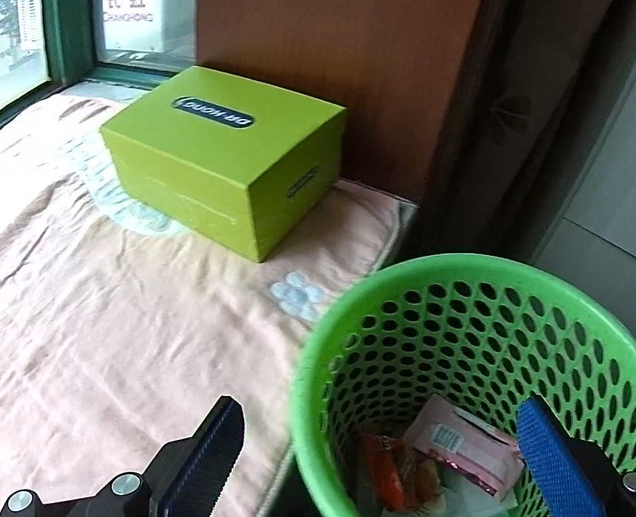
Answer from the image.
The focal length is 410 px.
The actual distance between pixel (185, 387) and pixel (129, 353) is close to 2.2 inches.
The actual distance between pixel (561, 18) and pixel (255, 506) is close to 27.2 inches.
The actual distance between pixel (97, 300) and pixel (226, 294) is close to 4.6 inches.
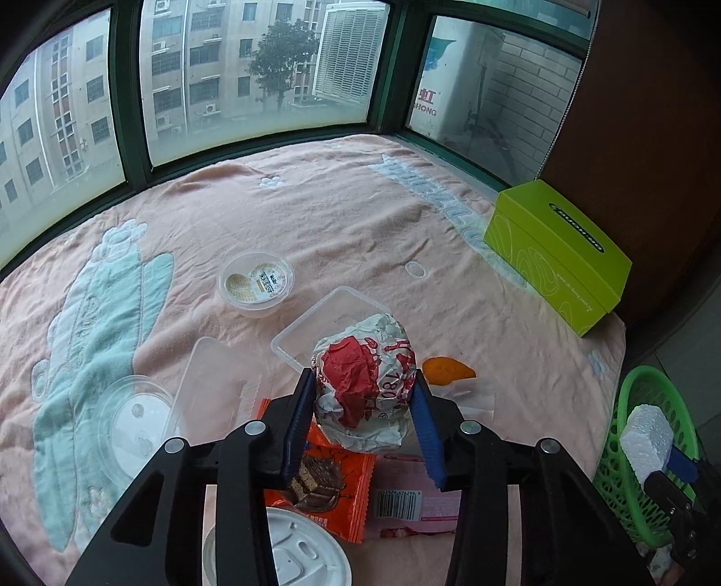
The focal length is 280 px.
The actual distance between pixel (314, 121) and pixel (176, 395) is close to 25.3 inches.
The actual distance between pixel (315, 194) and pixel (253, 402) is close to 12.1 inches.
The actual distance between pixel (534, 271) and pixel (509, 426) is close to 8.5 inches.
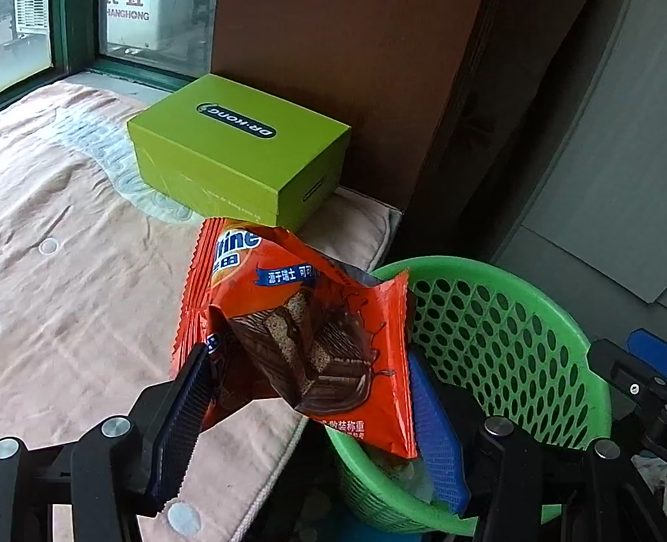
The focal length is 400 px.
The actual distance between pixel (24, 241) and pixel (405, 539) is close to 21.8 inches.
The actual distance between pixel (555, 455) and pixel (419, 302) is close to 13.5 inches.
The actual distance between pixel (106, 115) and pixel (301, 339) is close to 23.8 inches.
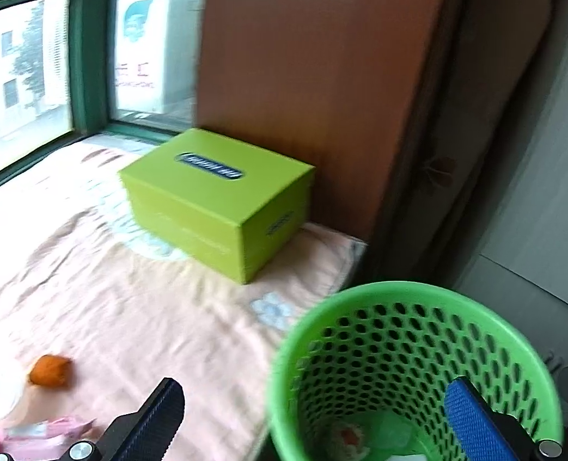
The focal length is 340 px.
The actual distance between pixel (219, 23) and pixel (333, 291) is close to 14.9 inches.
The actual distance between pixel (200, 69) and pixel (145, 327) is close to 13.7 inches.
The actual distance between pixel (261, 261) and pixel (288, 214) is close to 2.5 inches.
